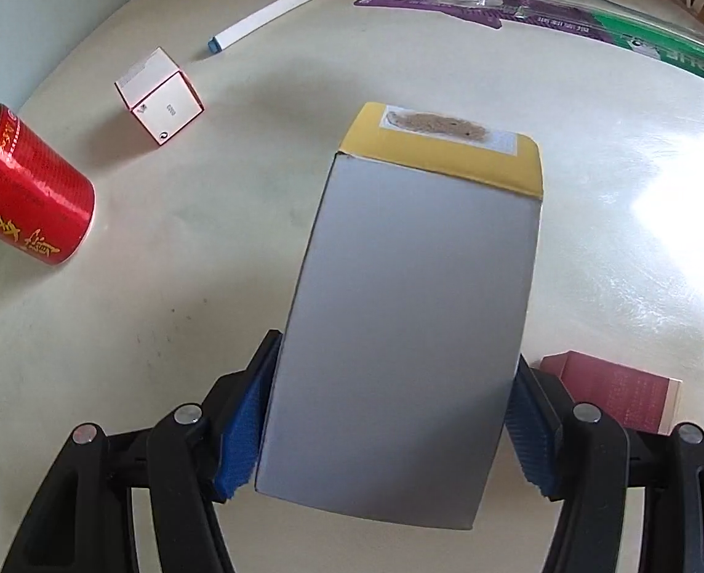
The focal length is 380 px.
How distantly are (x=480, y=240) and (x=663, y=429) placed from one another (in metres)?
0.128

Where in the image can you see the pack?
(541,13)

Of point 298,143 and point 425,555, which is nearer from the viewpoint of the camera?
point 425,555

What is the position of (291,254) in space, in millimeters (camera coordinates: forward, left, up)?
(185, 30, 15)

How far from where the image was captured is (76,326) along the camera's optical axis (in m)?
0.191

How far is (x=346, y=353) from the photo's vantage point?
9.2cm

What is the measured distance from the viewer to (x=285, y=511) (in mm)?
155

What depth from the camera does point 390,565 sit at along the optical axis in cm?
14.2

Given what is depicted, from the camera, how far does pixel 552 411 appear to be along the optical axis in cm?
7.3

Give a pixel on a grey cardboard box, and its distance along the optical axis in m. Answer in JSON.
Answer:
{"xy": [412, 308], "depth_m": 0.092}

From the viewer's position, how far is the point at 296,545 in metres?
0.150

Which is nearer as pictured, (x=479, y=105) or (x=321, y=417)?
(x=321, y=417)

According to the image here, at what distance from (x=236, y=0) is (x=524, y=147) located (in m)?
0.300

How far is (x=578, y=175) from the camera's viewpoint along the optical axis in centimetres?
17.7

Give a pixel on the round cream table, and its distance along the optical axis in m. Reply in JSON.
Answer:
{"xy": [239, 247], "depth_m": 0.190}

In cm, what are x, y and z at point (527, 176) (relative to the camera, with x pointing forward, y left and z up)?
(9.5, -4.9, 3.0)

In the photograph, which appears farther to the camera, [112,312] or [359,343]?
[112,312]

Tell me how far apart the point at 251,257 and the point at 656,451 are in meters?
0.183

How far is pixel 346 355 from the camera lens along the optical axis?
9.2cm

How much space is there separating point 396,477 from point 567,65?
26.5 centimetres
